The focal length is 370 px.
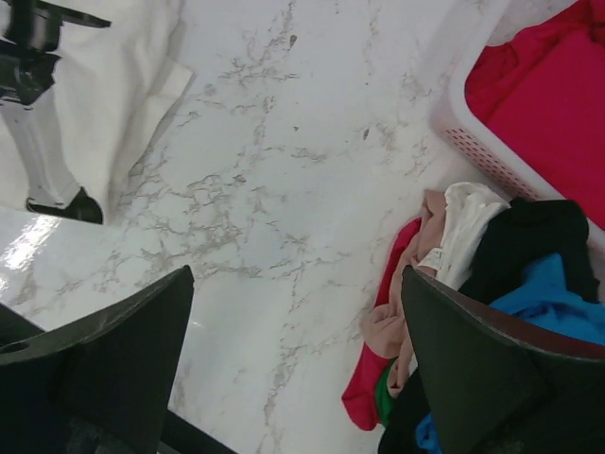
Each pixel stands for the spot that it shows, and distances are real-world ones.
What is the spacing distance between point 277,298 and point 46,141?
25.8cm

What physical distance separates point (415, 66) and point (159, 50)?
0.283 meters

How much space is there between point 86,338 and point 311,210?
329mm

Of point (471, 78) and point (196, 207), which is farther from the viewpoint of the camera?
point (471, 78)

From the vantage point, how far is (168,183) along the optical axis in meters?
0.369

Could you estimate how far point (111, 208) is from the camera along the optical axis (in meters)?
0.340

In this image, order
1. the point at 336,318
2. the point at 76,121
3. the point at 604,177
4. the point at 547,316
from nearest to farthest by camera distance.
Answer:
the point at 547,316 → the point at 76,121 → the point at 336,318 → the point at 604,177

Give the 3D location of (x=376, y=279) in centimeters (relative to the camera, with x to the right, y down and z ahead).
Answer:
(8.6, 5.9, 42.0)

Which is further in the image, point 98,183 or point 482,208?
point 482,208

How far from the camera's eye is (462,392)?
0.095 m

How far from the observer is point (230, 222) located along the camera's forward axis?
38.3 centimetres

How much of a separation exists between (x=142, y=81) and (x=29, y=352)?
0.325 meters

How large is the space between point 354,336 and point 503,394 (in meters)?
0.350

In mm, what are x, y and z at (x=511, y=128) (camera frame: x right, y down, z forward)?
(245, -115, 424)

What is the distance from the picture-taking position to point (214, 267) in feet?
1.244

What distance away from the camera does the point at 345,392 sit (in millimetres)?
409

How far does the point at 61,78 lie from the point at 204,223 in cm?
17.7

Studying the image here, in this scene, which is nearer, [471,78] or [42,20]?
[42,20]

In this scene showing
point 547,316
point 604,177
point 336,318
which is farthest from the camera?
point 604,177

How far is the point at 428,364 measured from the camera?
11.9 cm

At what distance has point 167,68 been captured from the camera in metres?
0.363

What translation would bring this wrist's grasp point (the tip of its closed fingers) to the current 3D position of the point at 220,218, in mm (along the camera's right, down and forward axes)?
(-80, -30, 232)

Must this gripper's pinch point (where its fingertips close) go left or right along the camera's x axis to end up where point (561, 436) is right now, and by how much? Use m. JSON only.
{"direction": "right", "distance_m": 0.046}

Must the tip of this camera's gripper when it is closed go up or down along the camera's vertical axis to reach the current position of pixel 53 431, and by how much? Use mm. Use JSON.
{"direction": "down", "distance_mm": 17}

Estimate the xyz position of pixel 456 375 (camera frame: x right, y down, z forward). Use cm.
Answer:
(4.2, 4.0, 9.8)

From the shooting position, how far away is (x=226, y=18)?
0.382 m

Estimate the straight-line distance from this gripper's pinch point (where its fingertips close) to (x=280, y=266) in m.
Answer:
0.247
